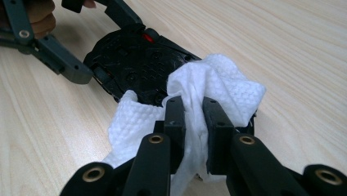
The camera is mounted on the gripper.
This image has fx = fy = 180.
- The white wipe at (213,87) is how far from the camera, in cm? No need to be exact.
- It's roughly 10 cm from the lens.
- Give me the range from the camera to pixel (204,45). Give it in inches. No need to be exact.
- It's 8 in away.
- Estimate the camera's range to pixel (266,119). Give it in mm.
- About 146 mm from the camera.
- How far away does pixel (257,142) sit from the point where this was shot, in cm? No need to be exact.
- Maybe 6 cm.
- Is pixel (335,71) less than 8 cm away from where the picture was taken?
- no
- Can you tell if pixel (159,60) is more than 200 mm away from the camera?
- no
